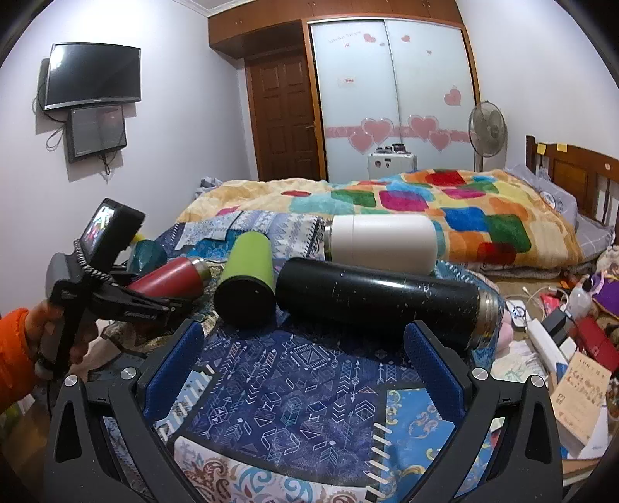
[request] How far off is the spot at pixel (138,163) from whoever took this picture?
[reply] About 121.3 centimetres
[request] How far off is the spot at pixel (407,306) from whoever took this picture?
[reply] About 17.4 centimetres
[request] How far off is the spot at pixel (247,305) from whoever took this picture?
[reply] About 23.4 centimetres
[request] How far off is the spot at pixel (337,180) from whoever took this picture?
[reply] About 212.2 centimetres
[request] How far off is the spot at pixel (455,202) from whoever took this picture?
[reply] About 67.9 centimetres
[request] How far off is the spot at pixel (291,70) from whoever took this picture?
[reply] About 215.4 centimetres
